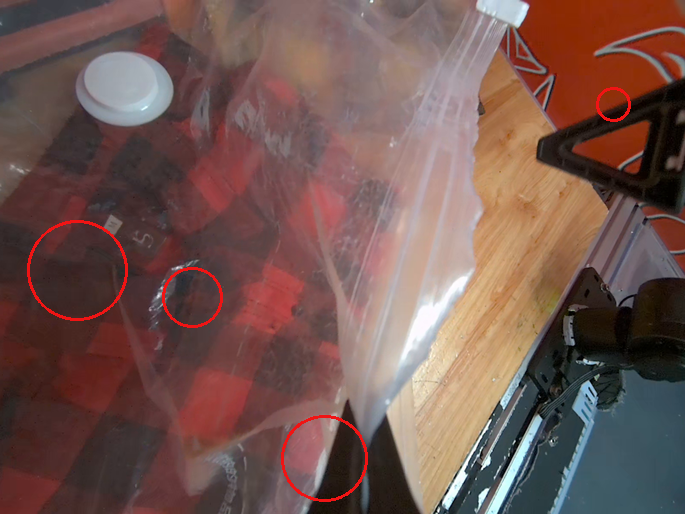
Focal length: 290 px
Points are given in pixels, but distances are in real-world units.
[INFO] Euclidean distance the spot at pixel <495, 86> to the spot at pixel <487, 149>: 4.5 inches
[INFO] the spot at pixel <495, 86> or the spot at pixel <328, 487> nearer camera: The spot at pixel <328, 487>
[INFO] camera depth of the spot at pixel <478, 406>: 12.1 inches
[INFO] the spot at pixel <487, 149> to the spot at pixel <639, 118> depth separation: 9.0 inches
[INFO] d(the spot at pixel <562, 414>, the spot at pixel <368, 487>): 15.7 inches
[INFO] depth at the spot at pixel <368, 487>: 2.6 inches
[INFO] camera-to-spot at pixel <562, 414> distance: 13.3 inches
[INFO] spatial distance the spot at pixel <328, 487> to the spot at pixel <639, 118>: 9.8 inches
